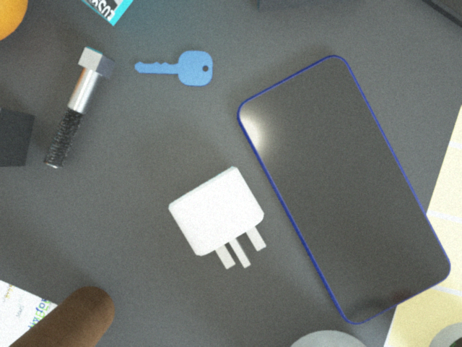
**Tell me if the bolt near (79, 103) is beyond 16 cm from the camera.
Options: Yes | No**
Yes

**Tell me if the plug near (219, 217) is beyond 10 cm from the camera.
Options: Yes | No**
Yes

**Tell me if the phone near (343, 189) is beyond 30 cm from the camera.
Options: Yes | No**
No

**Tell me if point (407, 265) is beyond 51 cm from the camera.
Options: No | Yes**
No

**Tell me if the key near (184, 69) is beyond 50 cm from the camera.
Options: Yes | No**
No

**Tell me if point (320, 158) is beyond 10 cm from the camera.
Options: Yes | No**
Yes

